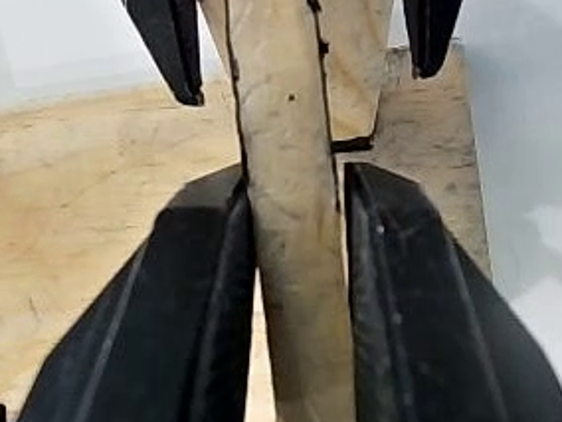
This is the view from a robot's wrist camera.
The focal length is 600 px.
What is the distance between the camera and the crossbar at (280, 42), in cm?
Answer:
8.2 cm
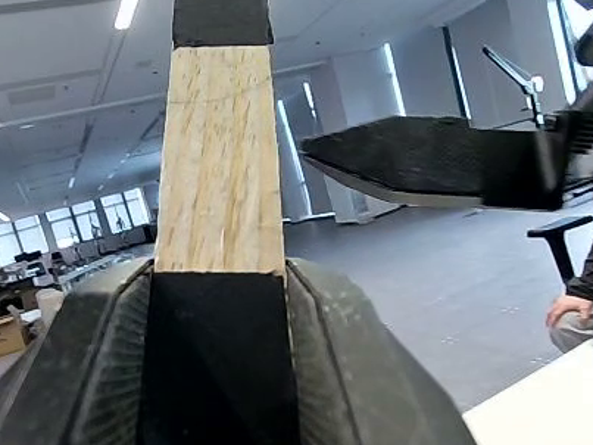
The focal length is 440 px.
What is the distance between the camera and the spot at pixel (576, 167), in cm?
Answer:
15.5 cm
